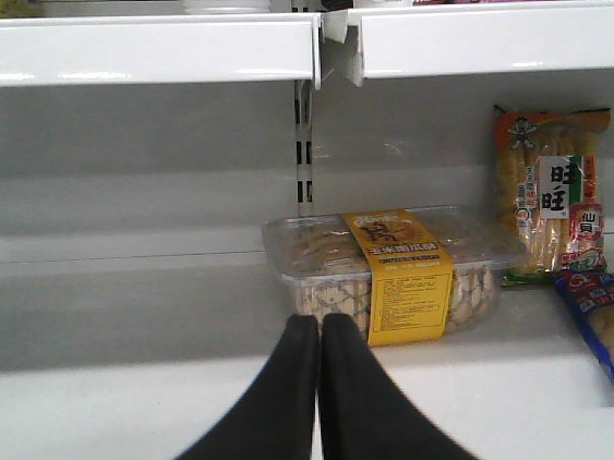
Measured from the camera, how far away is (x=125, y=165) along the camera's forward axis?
64.4 cm

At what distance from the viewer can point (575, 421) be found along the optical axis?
0.415 m

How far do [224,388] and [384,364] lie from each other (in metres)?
0.144

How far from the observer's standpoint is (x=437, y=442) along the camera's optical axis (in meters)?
0.071

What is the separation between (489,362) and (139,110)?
1.510 ft

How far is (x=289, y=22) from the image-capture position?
0.263 m

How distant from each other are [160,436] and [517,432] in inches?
10.67

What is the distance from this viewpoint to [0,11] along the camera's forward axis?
0.470m

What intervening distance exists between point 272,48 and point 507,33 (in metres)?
0.111

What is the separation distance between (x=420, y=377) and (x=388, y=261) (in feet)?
0.343

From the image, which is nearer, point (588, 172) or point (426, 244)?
point (426, 244)

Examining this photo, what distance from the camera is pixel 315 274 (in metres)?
0.474

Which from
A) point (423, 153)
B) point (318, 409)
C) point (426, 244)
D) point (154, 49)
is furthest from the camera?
point (423, 153)

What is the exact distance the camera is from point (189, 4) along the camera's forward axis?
12.03 inches

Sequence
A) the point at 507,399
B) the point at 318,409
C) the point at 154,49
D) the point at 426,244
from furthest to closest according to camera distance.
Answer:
the point at 426,244, the point at 507,399, the point at 154,49, the point at 318,409

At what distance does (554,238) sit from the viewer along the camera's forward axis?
1.995 feet

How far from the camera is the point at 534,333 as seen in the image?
1.734 ft

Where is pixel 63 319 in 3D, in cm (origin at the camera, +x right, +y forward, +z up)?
(-26.1, 58.9, -9.7)

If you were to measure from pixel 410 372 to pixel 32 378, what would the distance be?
0.339m

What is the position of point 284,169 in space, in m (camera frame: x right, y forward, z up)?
(-0.028, 0.655, 0.074)

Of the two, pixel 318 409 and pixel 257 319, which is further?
pixel 257 319

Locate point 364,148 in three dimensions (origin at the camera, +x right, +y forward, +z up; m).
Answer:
(0.070, 0.649, 0.098)

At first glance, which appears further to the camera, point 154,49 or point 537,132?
point 537,132
